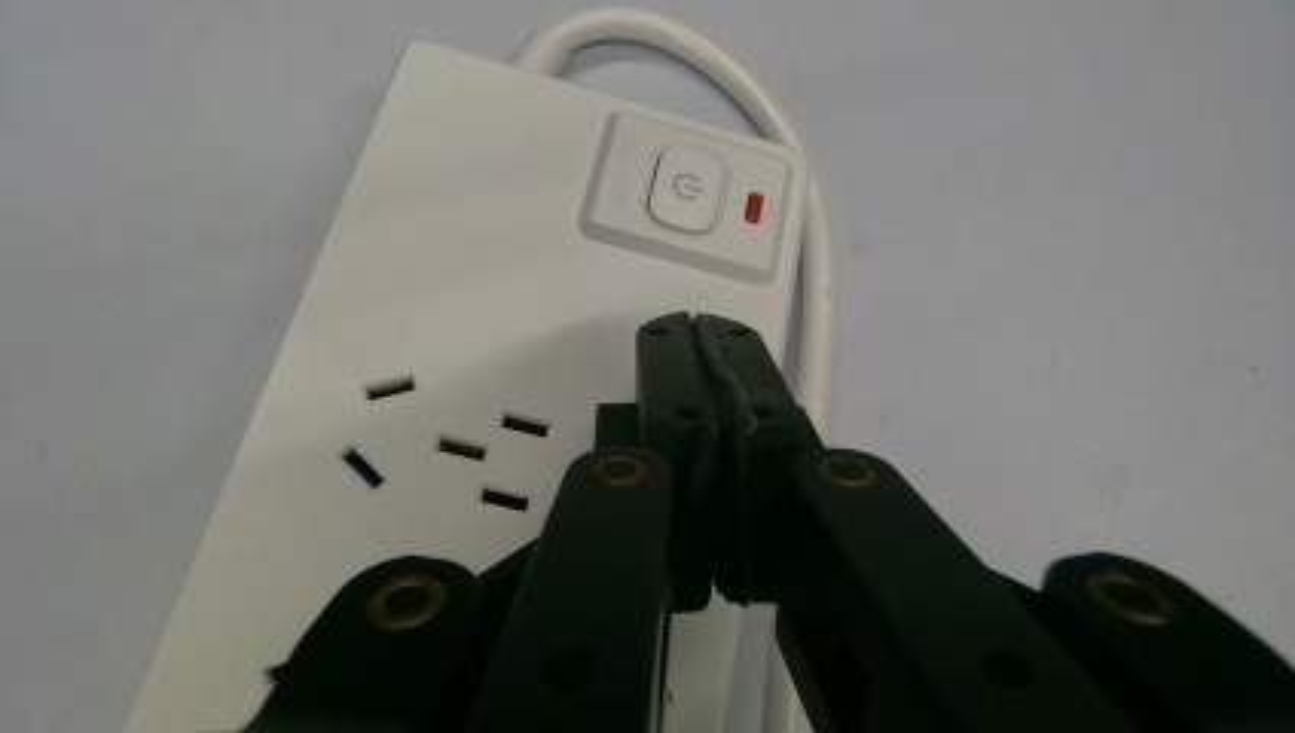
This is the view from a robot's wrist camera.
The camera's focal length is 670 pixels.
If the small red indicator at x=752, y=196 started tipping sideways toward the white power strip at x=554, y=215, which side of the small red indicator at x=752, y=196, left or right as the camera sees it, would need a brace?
left
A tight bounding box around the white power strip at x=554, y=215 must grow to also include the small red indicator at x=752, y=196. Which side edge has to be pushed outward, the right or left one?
right
